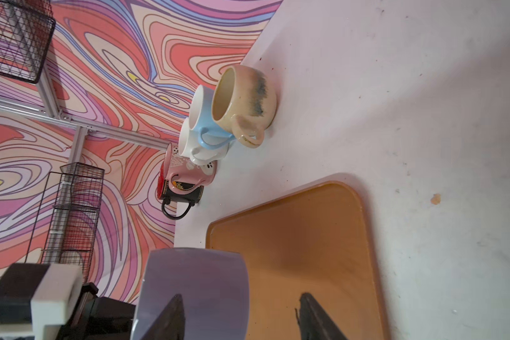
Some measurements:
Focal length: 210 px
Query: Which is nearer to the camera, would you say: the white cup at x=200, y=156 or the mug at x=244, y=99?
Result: The mug.
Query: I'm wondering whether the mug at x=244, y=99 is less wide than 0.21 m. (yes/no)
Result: Yes.
